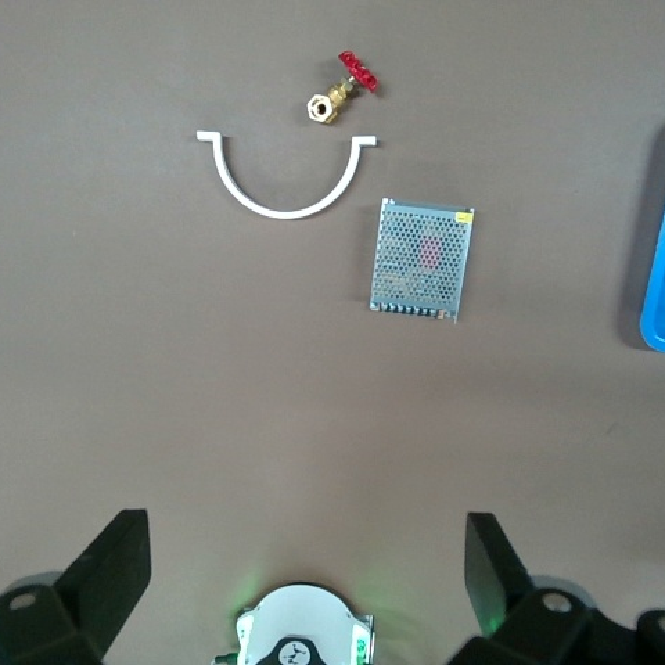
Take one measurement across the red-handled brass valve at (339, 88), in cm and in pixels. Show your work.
Physical span ≈ 7.4 cm
Endpoints: (310, 116), (364, 66)
Span in pixels = sqrt((364 - 310)^2 + (116 - 66)^2) = 74 px
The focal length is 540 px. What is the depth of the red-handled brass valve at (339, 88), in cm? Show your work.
Distance from the camera = focal length * physical span / span in pixels = 540 * 7.4 / 74 = 54.0 cm
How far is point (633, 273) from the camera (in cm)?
62.5
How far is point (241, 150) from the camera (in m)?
0.612
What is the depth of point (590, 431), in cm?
67.5
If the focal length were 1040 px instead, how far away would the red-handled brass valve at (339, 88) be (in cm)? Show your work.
Distance from the camera = focal length * physical span / span in pixels = 1040 * 7.4 / 74 = 104.0 cm
